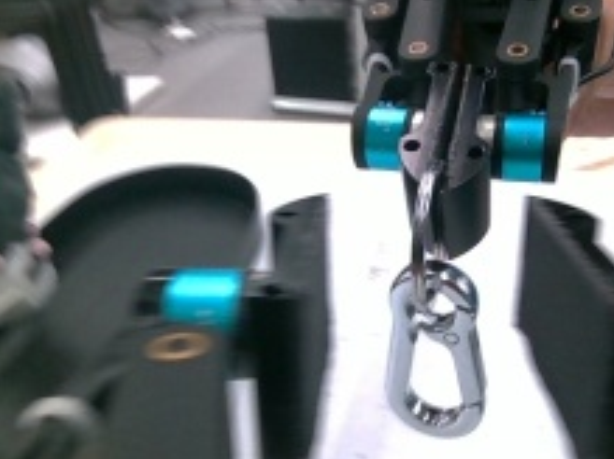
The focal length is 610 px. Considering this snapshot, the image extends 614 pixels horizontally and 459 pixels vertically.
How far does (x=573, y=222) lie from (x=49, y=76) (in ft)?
7.772

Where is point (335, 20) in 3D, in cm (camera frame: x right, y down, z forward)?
(9.7, -70.1, 202.8)

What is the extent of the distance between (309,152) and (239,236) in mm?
170

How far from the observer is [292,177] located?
540 mm

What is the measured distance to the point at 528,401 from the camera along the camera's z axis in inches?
12.56

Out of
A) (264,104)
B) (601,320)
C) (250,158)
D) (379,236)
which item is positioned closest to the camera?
(601,320)

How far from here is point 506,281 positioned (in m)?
0.402

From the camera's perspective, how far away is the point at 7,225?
1.111ft

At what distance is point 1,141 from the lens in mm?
340

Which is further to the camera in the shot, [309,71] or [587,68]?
[309,71]

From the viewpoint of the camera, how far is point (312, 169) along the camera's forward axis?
55.0 centimetres

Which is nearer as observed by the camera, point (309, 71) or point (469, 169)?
point (469, 169)

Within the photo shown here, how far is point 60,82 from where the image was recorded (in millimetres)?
1394

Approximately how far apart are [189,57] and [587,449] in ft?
9.658

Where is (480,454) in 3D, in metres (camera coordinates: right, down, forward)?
(0.087, 0.112, 0.296)

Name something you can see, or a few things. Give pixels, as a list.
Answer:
- silver carabiner [438,368]

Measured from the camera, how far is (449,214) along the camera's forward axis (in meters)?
0.126

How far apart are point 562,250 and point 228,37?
314.1cm
